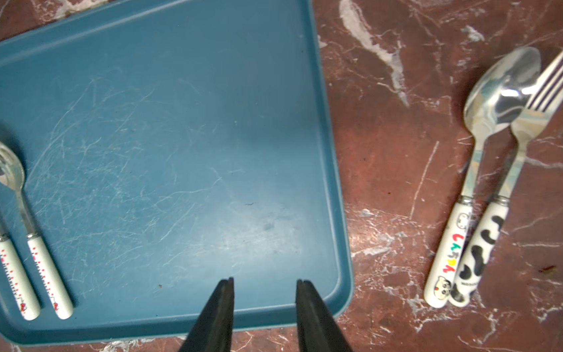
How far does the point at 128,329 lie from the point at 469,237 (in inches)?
12.64

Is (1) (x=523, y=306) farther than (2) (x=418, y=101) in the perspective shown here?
Yes

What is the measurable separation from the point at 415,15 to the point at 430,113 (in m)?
0.066

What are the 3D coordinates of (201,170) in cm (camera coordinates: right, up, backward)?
(-6.8, 0.5, -18.4)

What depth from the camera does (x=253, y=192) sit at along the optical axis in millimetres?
187

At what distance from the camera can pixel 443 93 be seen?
0.172m

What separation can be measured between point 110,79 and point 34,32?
0.068 metres

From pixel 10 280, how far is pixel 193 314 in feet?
0.612

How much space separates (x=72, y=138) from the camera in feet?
0.601

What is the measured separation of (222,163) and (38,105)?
17.5cm

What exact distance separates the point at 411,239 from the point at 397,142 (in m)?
0.077

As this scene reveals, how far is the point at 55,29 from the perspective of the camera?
16.2cm

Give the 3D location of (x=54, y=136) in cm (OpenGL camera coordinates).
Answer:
(-20.5, 3.3, -18.4)

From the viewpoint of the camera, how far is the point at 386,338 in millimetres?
216

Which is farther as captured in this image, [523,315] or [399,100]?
[523,315]

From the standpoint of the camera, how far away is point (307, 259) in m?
0.198

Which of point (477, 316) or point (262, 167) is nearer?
point (262, 167)

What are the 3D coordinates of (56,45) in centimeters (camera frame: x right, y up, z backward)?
(-19.1, 10.3, -16.9)

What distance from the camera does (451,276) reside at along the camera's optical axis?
0.618 ft

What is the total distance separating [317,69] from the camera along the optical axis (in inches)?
6.29

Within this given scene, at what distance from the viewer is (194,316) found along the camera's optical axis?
216 millimetres
